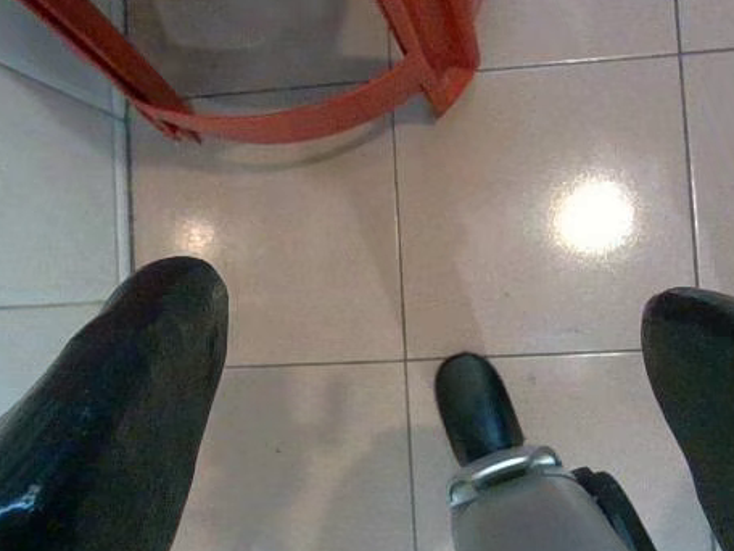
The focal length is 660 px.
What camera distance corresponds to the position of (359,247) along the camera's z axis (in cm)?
68.0

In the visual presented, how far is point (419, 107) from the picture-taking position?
66.8 cm

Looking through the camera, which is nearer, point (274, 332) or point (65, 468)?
point (65, 468)

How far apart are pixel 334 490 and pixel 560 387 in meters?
0.257

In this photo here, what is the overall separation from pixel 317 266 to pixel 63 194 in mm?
251

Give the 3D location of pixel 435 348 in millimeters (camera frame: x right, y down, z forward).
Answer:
(70, 74, 667)

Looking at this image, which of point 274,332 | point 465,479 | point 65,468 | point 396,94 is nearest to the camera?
point 65,468

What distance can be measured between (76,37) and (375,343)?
0.382 meters

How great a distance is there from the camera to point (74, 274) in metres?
0.641

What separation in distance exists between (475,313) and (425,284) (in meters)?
0.058

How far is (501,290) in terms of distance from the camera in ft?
2.130

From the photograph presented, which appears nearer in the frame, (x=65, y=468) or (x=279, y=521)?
(x=65, y=468)

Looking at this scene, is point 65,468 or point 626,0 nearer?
point 65,468

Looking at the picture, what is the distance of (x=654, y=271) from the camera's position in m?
0.624

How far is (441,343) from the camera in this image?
2.179 ft

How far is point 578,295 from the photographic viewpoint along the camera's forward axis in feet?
2.078

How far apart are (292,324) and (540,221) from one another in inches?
10.80

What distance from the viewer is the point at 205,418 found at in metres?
0.097

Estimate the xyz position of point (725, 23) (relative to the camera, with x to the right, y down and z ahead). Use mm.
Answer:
(353, -249, 618)

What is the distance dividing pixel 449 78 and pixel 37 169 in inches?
14.94

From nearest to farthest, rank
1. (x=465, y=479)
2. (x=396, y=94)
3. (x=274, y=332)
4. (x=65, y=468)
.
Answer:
(x=65, y=468), (x=465, y=479), (x=396, y=94), (x=274, y=332)

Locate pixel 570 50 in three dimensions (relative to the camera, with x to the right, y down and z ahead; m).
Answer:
(0.205, -0.226, 0.641)

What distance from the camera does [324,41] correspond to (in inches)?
27.70
